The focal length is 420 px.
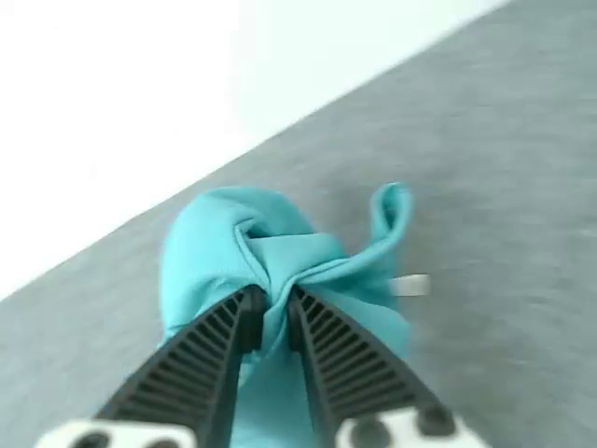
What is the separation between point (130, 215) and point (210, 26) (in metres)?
0.23

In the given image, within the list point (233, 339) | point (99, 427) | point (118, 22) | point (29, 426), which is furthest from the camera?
point (29, 426)

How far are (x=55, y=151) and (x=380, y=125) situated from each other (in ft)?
1.02

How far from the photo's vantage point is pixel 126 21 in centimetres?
32.0

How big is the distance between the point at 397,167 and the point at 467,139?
69 millimetres

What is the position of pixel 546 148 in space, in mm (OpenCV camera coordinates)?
(221, -68, 375)

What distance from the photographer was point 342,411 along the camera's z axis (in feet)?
0.27

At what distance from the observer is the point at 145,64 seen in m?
0.35

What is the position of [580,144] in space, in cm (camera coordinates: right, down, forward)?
(24.7, -7.0, 36.7)

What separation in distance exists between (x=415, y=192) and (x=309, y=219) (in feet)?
0.34

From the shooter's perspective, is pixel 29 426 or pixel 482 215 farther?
pixel 29 426

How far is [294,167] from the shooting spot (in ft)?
1.46

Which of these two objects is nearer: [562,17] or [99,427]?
[99,427]

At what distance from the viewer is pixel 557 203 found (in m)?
0.35

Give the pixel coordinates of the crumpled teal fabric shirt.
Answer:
[233,243]

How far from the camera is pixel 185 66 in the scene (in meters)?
0.37

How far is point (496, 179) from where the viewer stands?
37.6 centimetres

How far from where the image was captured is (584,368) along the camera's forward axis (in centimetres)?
30.0
